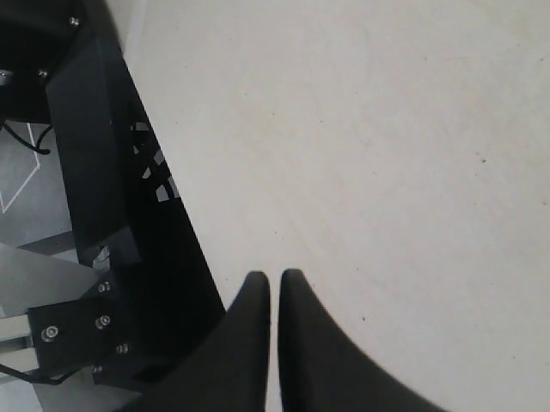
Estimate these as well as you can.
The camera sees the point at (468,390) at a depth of 0.21 meters.
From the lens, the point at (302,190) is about 0.28 meters away.
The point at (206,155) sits 0.34 meters from the camera.
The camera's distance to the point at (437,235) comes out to 0.22 meters.
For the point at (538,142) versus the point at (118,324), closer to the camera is the point at (538,142).
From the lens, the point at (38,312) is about 0.31 meters away.
